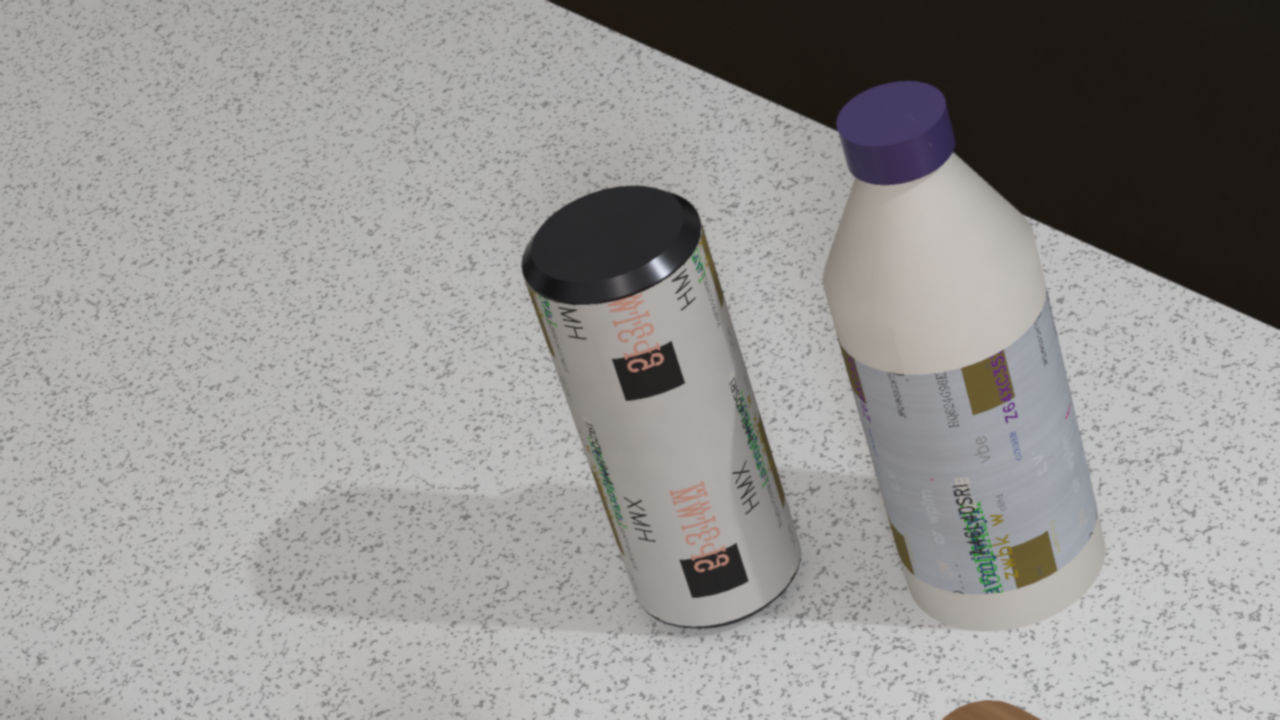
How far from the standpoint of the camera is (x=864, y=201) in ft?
2.877

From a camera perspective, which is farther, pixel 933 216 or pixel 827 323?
pixel 827 323

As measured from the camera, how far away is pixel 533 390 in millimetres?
1094

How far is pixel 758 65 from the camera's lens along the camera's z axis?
141.4cm

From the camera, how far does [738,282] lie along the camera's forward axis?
1113mm

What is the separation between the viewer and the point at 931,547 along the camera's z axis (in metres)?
0.931

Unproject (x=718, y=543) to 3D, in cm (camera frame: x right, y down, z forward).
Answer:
(2.3, 5.4, 95.2)

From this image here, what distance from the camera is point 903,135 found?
85.9 cm

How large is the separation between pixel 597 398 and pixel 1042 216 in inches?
16.53

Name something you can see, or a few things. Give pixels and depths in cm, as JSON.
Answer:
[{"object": "can", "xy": [663, 404], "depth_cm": 91.9}]

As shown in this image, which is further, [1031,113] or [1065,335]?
[1031,113]

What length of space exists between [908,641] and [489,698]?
129 mm

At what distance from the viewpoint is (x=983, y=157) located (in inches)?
51.50

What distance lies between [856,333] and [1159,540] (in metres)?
0.130

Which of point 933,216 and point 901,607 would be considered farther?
point 901,607

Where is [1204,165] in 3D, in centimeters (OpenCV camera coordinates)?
(20.8, -7.2, 118.8)

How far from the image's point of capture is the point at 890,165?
86.2 cm
